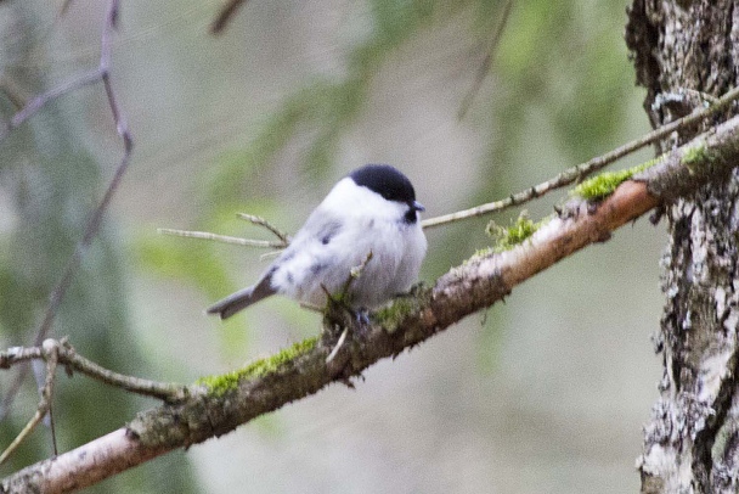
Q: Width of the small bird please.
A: about 5.4 cm
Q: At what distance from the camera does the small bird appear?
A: about 53.8 cm
